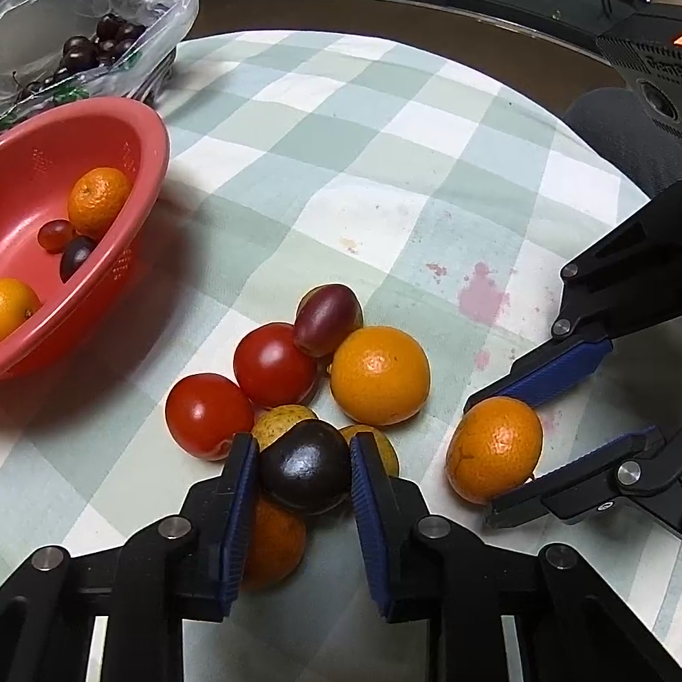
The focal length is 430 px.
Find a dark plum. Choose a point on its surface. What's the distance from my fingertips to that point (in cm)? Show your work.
Where the fingertips would meet: at (301, 450), depth ~ 13.1 cm
Dark plum: at (306, 466), depth ~ 11.3 cm
Forward = object depth - fingertip depth = 11.3 - 13.1 = -1.8 cm
Right of the fingertips ~ 0.1 cm
Down from the fingertips ~ 0.0 cm
Distance = sqrt(forward**2 + right**2 + down**2) = sqrt((-1.8)**2 + 0.1**2 + 0.0**2) = 1.8 cm
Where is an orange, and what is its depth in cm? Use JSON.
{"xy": [273, 542], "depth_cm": 11.6}
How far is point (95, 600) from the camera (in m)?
0.062
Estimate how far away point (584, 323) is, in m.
0.127
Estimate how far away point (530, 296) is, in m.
0.179
